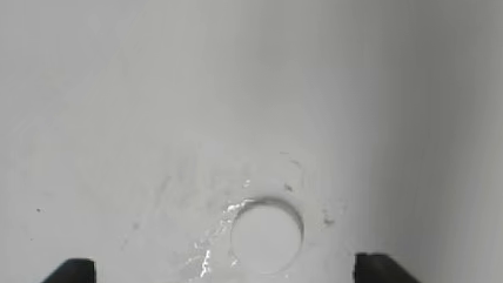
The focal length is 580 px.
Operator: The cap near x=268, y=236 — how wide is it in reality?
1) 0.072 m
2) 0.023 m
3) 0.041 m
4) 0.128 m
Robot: 3) 0.041 m
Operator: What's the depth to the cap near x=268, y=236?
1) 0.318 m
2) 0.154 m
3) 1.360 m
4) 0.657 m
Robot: 1) 0.318 m
